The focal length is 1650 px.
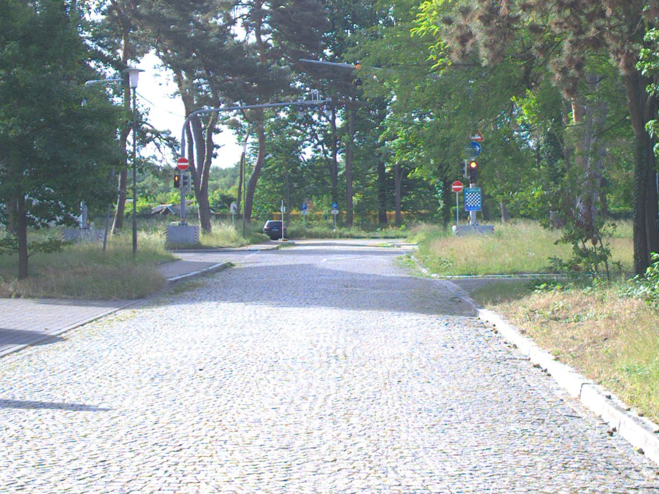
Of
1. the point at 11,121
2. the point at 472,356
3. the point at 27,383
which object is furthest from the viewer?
the point at 11,121

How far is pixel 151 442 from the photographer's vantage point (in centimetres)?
1098

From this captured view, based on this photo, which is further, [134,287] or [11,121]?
[11,121]

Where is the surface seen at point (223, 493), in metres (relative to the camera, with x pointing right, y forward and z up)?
(-0.57, 8.96, -1.33)

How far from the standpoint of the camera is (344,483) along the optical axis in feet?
30.8

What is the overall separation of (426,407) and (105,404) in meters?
2.60

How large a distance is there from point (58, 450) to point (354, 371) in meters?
5.56

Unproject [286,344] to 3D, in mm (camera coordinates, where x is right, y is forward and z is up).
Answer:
(-495, 18837, -1108)

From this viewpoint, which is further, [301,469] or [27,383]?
[27,383]

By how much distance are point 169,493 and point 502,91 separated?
22736 mm

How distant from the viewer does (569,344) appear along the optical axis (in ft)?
57.5

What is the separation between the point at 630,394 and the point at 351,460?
156 inches

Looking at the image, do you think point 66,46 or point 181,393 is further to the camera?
point 66,46

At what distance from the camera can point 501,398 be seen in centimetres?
1390

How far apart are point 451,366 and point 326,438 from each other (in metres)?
5.42

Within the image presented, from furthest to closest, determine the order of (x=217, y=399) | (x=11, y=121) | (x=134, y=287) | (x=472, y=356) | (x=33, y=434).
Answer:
(x=11, y=121), (x=134, y=287), (x=472, y=356), (x=217, y=399), (x=33, y=434)

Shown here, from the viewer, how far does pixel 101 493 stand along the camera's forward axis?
29.9ft

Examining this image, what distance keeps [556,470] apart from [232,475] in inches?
76.6

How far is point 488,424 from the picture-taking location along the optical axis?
40.1 ft

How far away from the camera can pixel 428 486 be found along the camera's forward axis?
940 cm

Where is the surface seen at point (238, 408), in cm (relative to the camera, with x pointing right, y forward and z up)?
(-71, 1287, -125)

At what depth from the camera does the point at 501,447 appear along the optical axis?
432 inches

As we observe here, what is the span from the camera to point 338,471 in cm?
985
